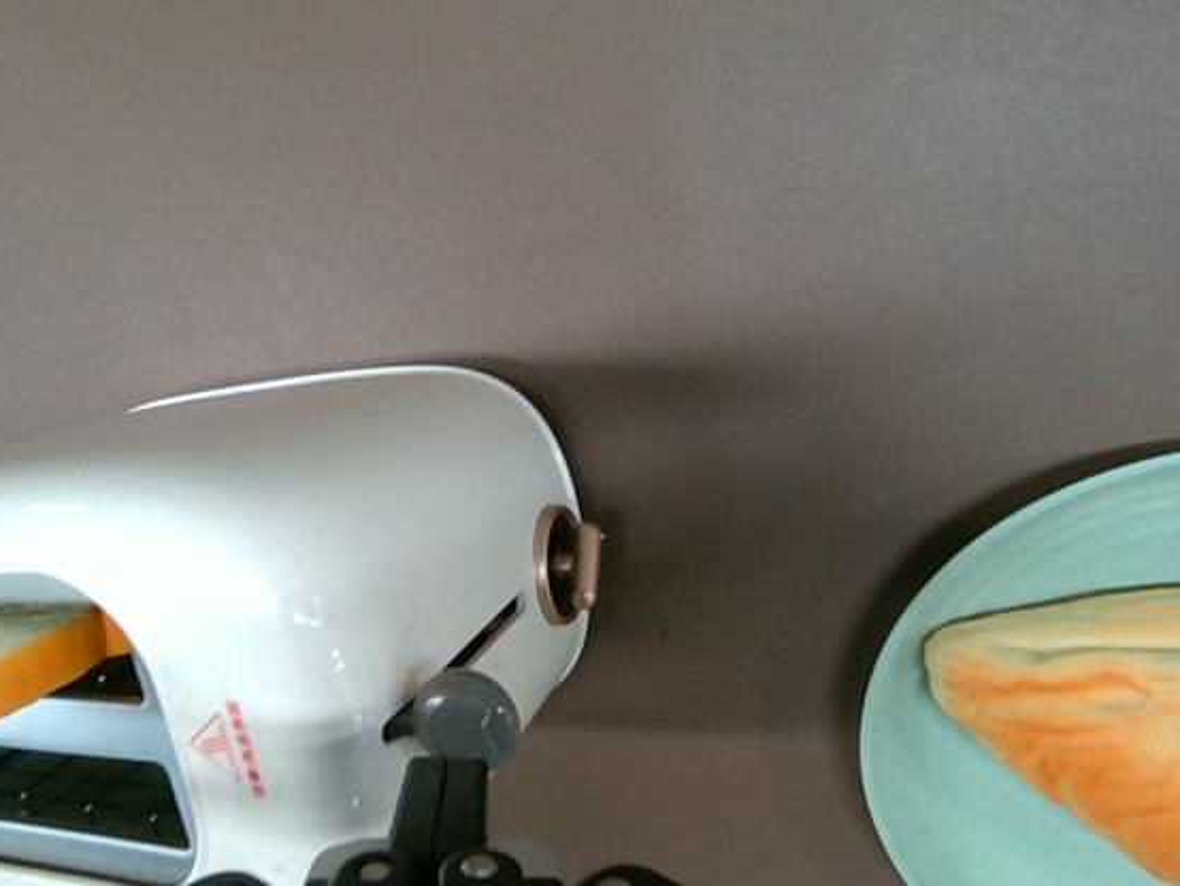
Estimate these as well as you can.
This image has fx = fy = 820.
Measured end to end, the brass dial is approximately 38 millimeters.
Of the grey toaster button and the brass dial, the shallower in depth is the grey toaster button.
